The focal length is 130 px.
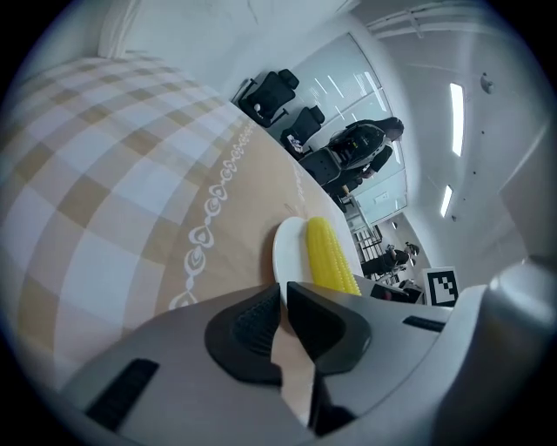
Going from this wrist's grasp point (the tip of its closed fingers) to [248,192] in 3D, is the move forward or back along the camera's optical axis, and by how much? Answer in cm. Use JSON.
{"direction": "forward", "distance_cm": 4.6}

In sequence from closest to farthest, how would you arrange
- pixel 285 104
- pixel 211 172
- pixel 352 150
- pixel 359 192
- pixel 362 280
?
pixel 211 172 < pixel 362 280 < pixel 352 150 < pixel 285 104 < pixel 359 192

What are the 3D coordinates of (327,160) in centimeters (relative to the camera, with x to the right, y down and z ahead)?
(38.4, -48.1, 99.4)

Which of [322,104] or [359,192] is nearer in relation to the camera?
[322,104]

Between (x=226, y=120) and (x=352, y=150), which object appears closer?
(x=226, y=120)

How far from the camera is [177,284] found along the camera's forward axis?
65 mm

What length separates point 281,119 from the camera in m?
1.93

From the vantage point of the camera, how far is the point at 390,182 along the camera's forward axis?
291.9 centimetres

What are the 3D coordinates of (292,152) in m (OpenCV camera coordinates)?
(0.184, -1.028, 1.902)

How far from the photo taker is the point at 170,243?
0.237 ft

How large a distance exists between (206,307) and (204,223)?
0.06 meters

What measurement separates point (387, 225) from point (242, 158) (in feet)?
17.20

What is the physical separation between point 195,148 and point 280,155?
0.22 meters

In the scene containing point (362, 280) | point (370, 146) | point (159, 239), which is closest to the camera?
point (159, 239)

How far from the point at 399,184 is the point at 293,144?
334.5cm

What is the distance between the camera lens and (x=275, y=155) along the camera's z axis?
0.28 meters

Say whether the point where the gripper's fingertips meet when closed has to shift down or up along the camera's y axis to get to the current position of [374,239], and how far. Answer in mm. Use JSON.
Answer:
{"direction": "down", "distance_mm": 624}

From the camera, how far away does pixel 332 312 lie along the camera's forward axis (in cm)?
6.0

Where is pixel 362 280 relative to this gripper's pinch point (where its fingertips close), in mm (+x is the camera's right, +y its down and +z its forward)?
(113, 37, 57)

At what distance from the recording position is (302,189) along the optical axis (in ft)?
1.00

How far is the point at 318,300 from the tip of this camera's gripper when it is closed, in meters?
0.04

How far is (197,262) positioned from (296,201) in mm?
197

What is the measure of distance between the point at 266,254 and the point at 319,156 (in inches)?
42.94

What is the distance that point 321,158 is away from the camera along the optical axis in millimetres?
1009

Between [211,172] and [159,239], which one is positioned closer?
[159,239]

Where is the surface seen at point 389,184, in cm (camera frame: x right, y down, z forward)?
(299.6, -96.6, 295.9)

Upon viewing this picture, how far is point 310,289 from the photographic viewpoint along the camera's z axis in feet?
0.29
